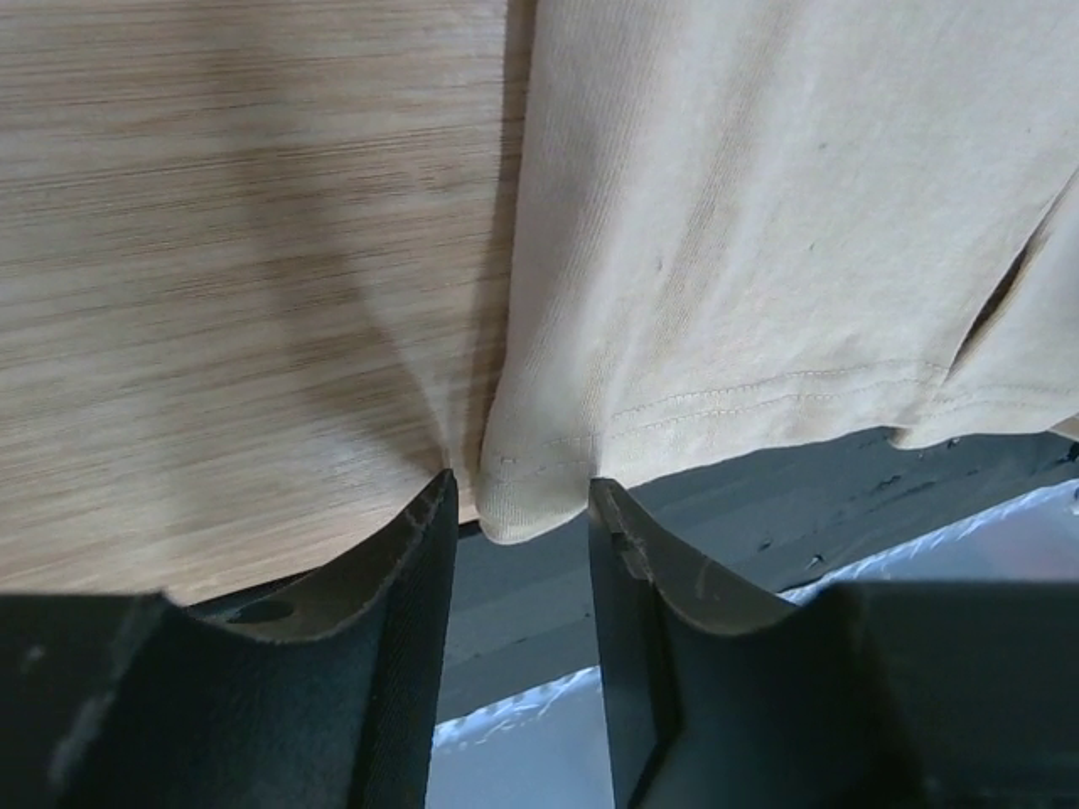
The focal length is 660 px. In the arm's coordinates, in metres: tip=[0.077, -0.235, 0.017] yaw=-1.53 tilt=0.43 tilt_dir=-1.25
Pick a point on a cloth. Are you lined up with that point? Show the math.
Cloth: at (799, 209)
Spot straight below the gripper: (523, 484)
Gap right in the image ≈ 0.061 m
Gap up in the image ≈ 0.055 m
Image right, in the arm's axes = (cos(yaw), sin(yaw)) = (cos(-1.53), sin(-1.53)) = (0.041, -0.999)
Image up, in the arm's axes = (-sin(yaw), cos(yaw)) = (0.999, 0.041)
Move = gap right · image right + gap up · image up = 0.061 · (0.041, -0.999) + 0.055 · (0.999, 0.041) = (0.057, -0.059) m
Target = tip + move = (0.077, -0.235) + (0.057, -0.059) = (0.134, -0.294) m
Length of the move = √(0.057² + (-0.059)²) = 0.082 m
Lined up (within 0.02 m)? 0.082 ≥ 0.02, so no
